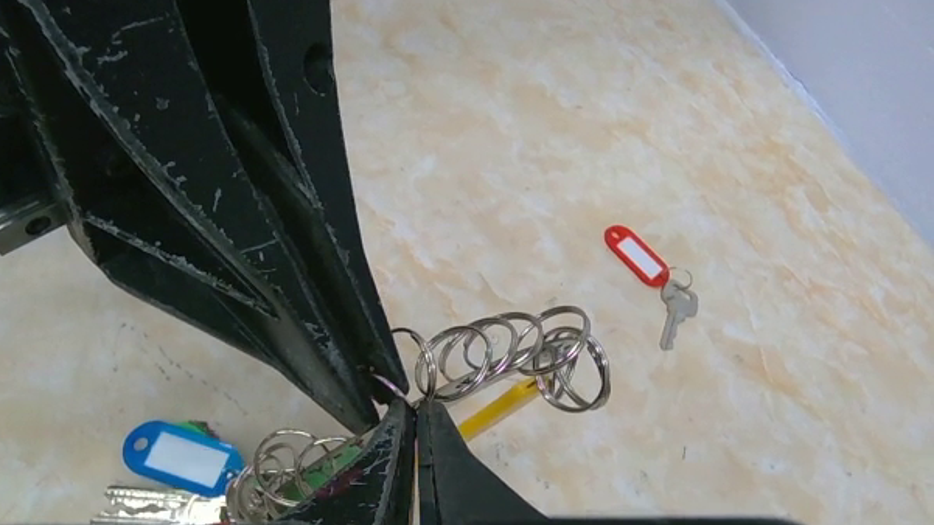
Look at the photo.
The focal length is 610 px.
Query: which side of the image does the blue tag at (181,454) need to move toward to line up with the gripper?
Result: Right.
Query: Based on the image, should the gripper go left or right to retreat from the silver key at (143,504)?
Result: Right.
